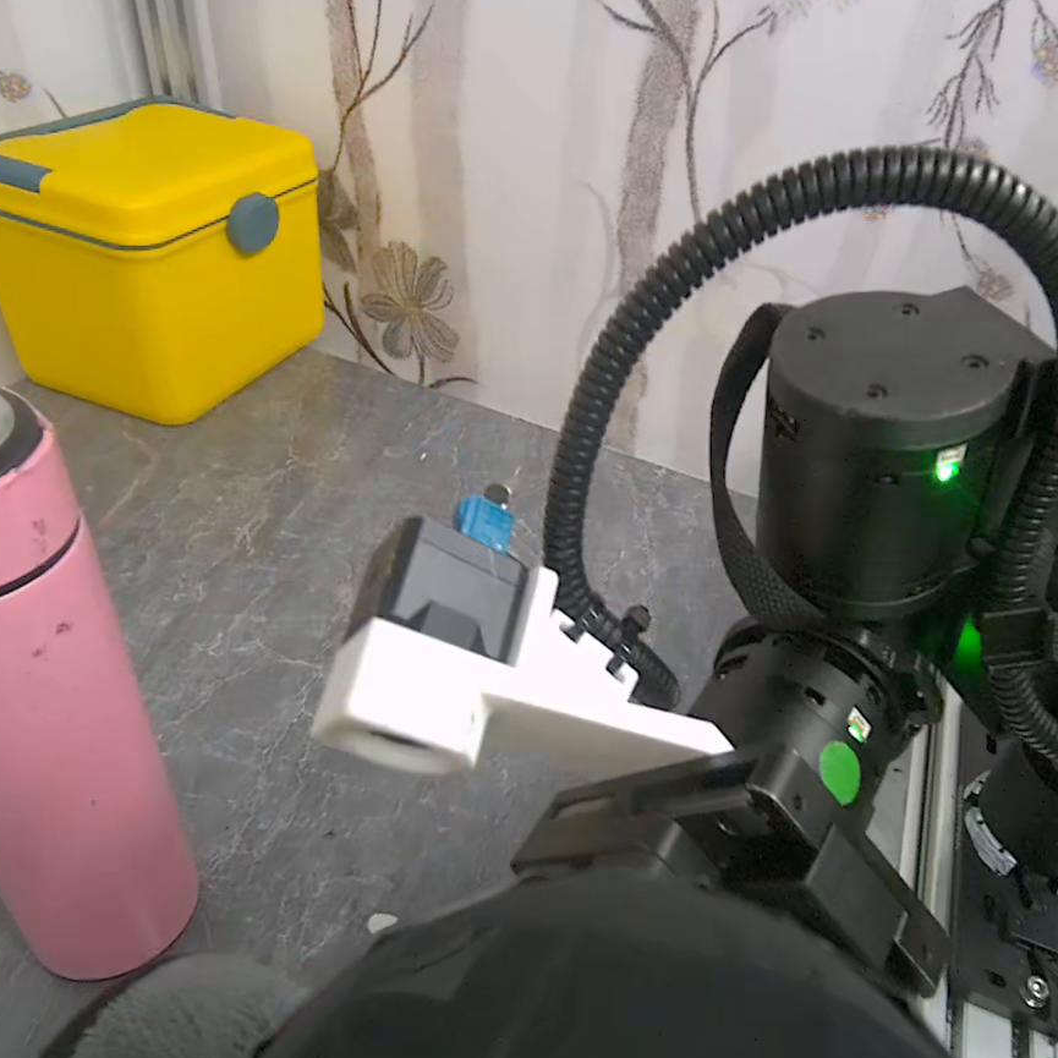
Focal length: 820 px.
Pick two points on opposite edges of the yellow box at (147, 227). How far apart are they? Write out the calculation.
True size ~ 23.5 cm
Edges: (118, 106), (195, 418)
Apparent size = sqrt((195 - 118)**2 + (418 - 106)**2) = 321 px
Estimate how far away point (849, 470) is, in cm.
19.1
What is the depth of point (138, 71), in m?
0.70
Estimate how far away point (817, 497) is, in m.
0.20
